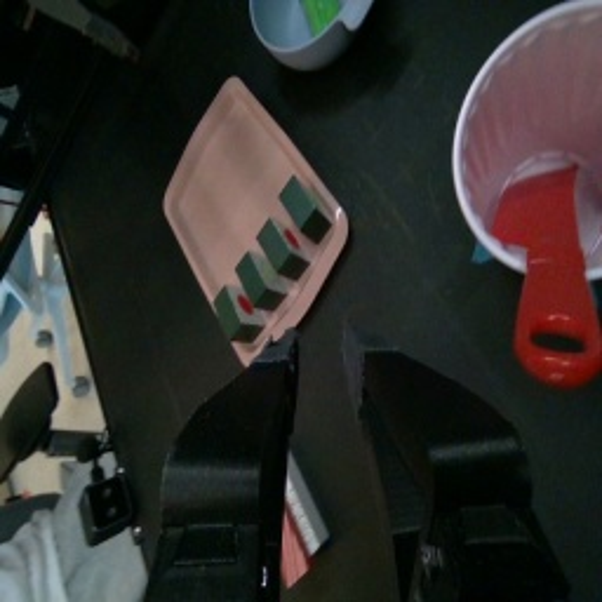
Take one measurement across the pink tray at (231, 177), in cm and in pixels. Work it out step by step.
Physical size ≈ 16.4 cm
Edges: (188, 259), (308, 168)
Apparent size = √((308 - 188)² + (259 - 168)²) = 151 px
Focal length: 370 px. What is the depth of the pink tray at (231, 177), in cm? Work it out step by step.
Depth = focal length · physical size / apparent size = 370 · 16.4 / 151 = 40.2 cm
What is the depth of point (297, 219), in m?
0.324
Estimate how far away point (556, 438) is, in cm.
24.6
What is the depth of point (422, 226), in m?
0.307
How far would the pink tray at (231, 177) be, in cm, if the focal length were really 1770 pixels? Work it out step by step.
Depth = focal length · physical size / apparent size = 1770 · 16.4 / 151 = 192.2 cm
